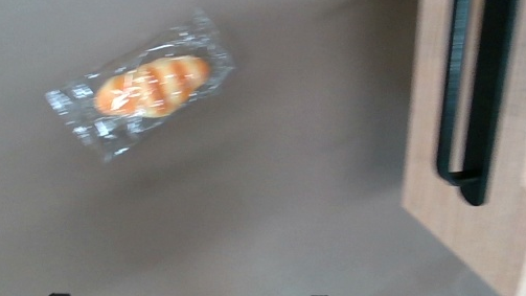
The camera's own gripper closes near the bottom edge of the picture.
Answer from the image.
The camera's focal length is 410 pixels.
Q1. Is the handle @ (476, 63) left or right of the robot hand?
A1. right

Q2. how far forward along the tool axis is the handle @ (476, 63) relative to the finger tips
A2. 14.1 centimetres

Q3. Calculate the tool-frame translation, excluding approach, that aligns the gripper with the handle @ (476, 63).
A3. 19.8 centimetres to the right; 9.4 centimetres up

